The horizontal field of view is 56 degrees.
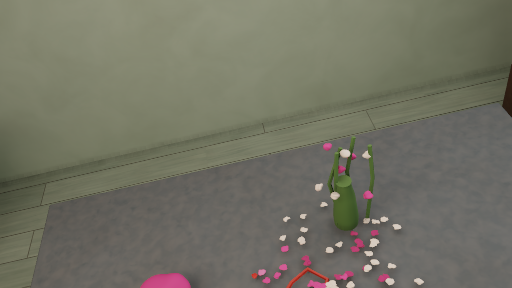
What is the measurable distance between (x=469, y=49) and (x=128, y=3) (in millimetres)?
2352

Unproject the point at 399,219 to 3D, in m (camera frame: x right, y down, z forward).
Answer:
(0.565, 0.297, 1.887)

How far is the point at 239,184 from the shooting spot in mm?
2172

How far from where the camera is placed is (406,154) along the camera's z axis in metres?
2.130

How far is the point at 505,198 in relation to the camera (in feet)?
6.143

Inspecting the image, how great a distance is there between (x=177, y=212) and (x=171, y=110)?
140.6 cm

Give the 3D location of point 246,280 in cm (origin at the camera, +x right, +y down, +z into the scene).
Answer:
(-3.6, 51.5, 180.6)

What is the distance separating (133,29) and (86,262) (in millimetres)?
1528

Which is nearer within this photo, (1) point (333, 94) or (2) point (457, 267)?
(2) point (457, 267)

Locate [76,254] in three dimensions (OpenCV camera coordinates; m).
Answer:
(-0.765, 0.471, 2.040)

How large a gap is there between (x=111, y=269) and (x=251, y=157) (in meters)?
1.546

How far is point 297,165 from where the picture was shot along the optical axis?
7.206 ft

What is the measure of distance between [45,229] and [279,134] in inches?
69.44

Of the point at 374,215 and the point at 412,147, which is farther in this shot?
the point at 412,147

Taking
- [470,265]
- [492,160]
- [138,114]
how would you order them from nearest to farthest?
1. [470,265]
2. [492,160]
3. [138,114]

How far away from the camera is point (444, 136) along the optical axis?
2169 mm

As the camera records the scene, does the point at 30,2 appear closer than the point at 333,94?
Yes

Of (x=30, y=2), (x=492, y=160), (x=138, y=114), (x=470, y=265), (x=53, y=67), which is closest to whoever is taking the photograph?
(x=470, y=265)

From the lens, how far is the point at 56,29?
9.431 feet

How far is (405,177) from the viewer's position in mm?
2035

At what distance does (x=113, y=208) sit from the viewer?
2.199 m

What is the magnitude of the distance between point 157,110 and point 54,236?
4.624ft

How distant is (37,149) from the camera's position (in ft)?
11.303
